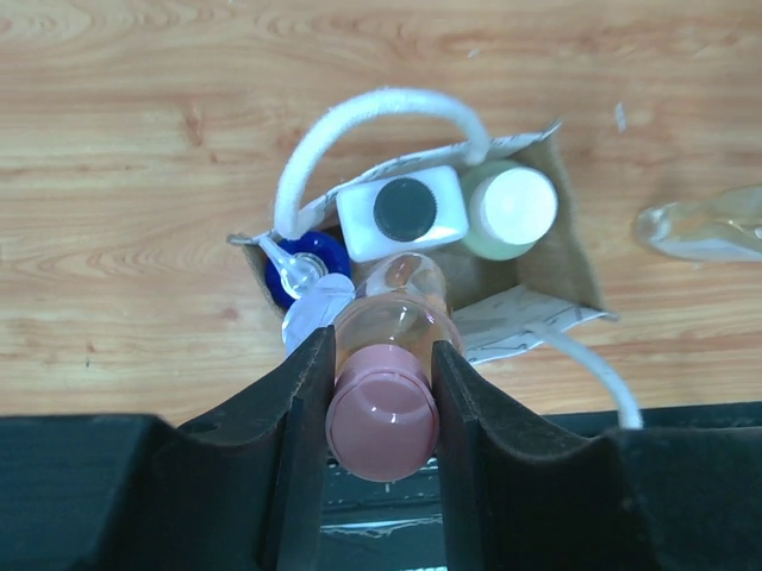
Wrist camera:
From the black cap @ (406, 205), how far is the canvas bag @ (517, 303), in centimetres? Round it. 17cm
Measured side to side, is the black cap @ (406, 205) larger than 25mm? yes
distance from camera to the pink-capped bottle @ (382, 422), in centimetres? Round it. 12cm
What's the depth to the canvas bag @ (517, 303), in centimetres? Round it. 39cm
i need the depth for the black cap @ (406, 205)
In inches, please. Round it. 10in
